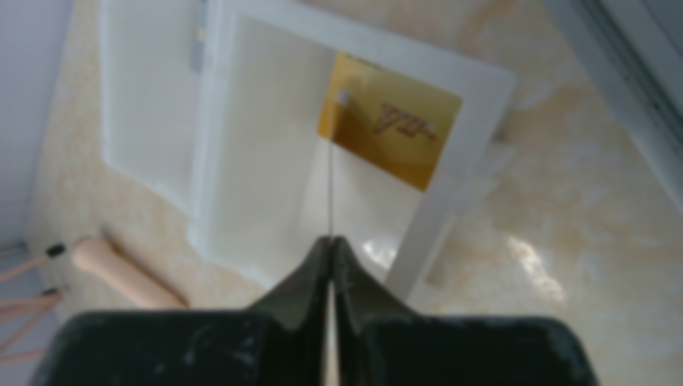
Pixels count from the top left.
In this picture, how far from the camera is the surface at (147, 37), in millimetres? About 227 millimeters.
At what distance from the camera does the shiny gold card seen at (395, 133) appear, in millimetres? Its depth is about 175 millimeters.
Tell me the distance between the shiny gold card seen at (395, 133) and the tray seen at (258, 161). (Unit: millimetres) Straight line: 75 millimeters.
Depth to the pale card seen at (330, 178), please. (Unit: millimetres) It's about 229 millimeters away.
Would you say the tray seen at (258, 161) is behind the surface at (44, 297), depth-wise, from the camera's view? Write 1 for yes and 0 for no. 0
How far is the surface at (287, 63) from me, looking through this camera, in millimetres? Looks like 169 millimeters.
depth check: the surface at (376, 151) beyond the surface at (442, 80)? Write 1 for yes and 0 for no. 1
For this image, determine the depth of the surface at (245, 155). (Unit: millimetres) 182 millimeters or so.
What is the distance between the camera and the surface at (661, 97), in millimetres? 140 millimeters from the camera.
